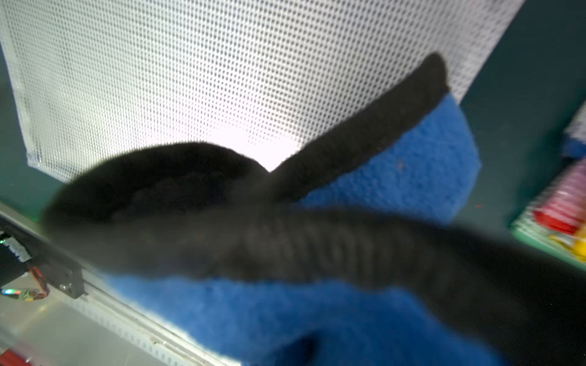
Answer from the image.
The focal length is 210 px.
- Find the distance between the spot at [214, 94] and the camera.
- around 14.7 centimetres
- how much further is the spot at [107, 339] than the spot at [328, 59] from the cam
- around 22.7 centimetres
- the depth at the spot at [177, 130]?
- around 16.6 centimetres
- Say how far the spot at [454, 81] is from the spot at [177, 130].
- around 19.0 centimetres
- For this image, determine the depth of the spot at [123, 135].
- around 18.2 centimetres
